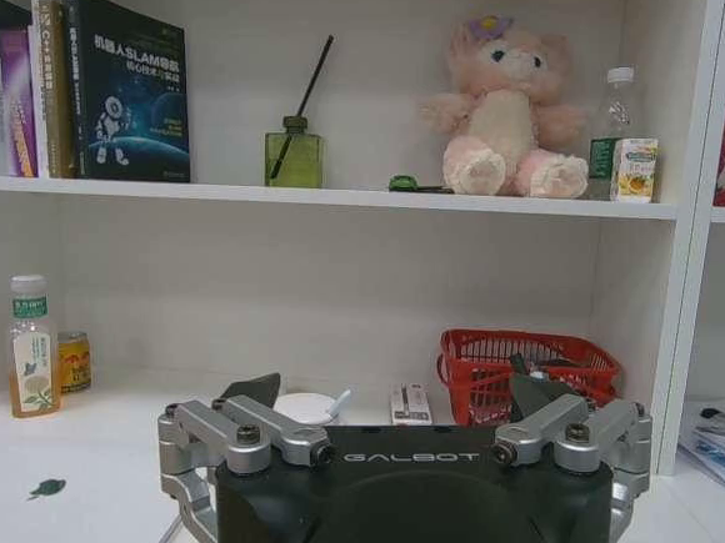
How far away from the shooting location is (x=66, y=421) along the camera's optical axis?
2.248 feet

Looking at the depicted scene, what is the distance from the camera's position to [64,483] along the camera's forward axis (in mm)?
525

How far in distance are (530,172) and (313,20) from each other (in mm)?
427

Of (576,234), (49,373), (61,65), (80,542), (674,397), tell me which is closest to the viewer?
(80,542)

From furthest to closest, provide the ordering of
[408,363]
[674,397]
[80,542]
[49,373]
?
[408,363], [49,373], [674,397], [80,542]

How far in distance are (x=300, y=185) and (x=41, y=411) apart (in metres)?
0.488

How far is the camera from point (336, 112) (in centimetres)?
79.5

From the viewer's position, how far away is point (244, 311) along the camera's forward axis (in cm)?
86.5

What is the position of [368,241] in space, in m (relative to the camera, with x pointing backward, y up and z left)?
(-0.822, 0.050, -0.010)

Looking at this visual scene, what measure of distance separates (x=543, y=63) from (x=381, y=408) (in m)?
0.559

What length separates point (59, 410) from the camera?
71.8 centimetres

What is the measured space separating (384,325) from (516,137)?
1.213 feet

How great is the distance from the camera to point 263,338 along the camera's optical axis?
86.8 cm

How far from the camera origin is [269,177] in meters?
0.788

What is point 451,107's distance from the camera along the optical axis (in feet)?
2.225

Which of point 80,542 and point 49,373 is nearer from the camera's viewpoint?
point 80,542

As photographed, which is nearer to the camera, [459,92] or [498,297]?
[459,92]

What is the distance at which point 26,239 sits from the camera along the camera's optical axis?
2.623 ft

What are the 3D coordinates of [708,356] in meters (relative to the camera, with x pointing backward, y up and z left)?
(-0.798, -0.141, -0.572)

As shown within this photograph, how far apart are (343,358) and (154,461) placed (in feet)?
1.177

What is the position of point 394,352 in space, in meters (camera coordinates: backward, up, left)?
(-0.845, -0.140, -0.055)

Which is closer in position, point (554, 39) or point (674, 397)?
point (674, 397)

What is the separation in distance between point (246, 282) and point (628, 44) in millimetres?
702
